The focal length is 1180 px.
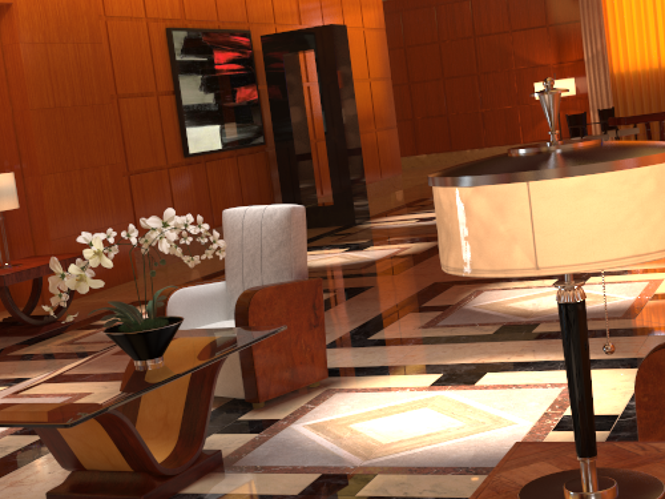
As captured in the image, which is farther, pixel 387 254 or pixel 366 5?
pixel 366 5

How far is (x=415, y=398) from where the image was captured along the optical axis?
18.6 feet

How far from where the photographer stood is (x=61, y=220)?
1091 cm

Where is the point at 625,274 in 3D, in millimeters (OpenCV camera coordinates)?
(2105, 183, 8483)

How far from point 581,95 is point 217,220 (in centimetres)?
1318

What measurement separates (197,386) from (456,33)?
2173cm

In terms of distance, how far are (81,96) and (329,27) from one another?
418 cm

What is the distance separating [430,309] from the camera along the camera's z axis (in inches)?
318

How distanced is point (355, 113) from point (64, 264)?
6.45m

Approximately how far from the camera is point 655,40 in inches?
952

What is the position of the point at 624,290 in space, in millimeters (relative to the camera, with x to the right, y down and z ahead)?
(1940, 275, 7853)

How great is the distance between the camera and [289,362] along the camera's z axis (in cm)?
597

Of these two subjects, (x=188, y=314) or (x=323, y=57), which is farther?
(x=323, y=57)

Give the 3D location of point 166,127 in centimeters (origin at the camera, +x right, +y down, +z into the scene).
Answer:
(-183, -135, 1303)

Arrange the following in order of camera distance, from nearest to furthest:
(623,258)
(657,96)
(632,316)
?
1. (623,258)
2. (632,316)
3. (657,96)

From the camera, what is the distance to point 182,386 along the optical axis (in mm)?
5004

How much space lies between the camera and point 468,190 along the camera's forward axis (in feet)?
6.45

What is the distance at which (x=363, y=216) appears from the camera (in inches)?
593

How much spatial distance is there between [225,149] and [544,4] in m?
12.9

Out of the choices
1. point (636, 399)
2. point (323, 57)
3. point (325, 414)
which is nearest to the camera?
point (636, 399)

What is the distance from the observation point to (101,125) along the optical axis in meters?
11.6

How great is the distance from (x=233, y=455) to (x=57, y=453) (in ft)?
2.56

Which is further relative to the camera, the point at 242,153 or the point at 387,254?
the point at 242,153
